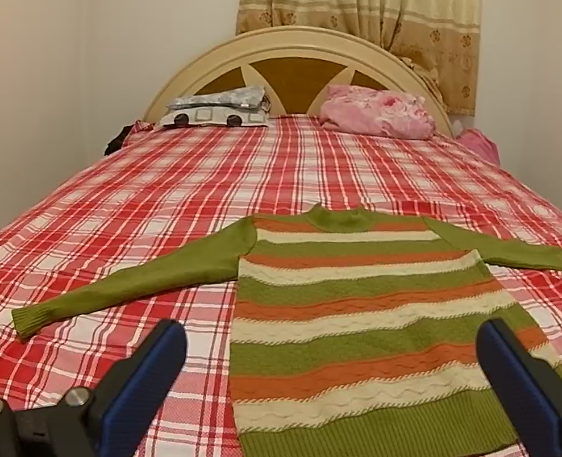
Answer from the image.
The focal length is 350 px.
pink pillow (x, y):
(379,113)
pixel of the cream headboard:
(294,62)
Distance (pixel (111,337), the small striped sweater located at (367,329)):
31 cm
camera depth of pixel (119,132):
188 cm
